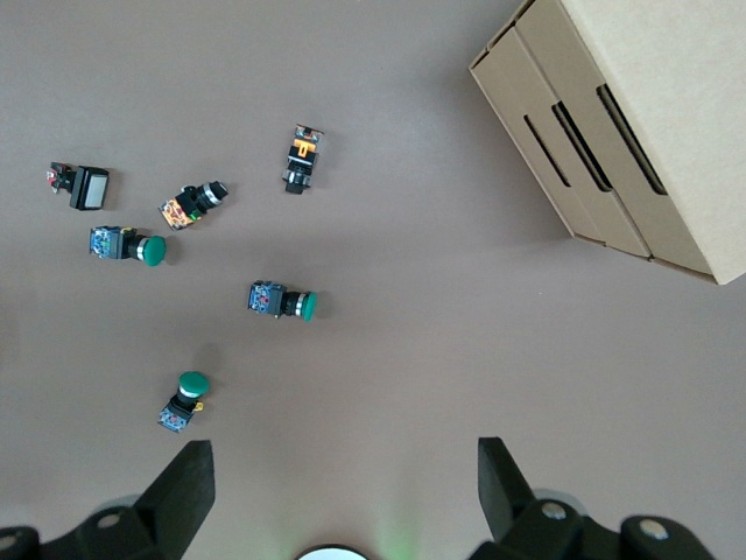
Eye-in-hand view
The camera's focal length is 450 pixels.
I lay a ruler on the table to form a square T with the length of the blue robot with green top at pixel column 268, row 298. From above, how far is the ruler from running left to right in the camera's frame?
81°

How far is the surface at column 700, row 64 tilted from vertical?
89°

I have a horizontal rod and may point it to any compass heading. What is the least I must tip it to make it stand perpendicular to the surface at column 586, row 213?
1°

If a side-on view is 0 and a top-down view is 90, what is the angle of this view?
77°

